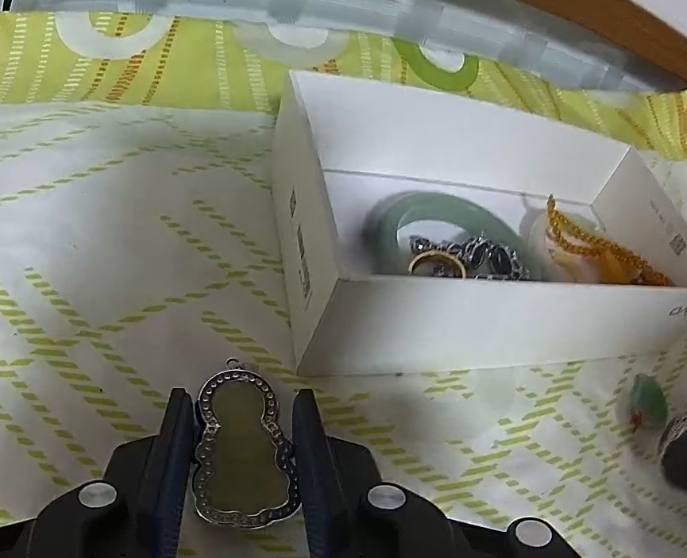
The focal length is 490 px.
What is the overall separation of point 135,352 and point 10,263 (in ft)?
0.178

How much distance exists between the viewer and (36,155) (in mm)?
159

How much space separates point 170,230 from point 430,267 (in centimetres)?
9.5

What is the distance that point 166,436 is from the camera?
3.72 inches

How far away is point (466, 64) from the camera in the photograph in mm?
284

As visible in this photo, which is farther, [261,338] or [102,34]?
[102,34]

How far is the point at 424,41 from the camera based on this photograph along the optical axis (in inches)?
13.28

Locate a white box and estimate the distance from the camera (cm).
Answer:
(480,320), 13.2 cm

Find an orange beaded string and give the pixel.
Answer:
(598, 240)

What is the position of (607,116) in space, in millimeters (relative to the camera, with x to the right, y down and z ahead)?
(211, -122, 324)

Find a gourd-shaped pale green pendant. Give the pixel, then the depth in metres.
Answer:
(245, 456), 0.117 metres

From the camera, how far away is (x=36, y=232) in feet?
0.460

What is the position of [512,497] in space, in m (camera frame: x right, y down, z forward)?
(0.055, 0.066, 0.134)

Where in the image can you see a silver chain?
(480, 249)

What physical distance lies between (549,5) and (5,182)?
0.346 metres

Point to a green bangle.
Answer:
[441,210]

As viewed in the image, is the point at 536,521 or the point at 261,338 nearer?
the point at 536,521

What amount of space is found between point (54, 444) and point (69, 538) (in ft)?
0.176

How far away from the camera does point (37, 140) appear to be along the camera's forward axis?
163mm

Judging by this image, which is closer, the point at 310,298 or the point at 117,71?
the point at 310,298

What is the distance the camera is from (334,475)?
86 mm

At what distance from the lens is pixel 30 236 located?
0.454 ft
